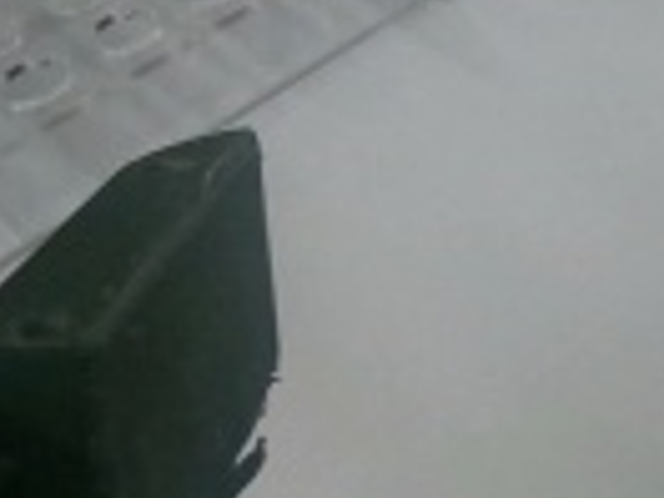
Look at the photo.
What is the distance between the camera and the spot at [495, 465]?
208 millimeters
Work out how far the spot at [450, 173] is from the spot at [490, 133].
17 millimeters
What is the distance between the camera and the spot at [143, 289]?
78 millimeters
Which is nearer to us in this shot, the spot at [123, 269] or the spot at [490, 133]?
The spot at [123, 269]
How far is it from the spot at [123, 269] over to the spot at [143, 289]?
3 millimeters
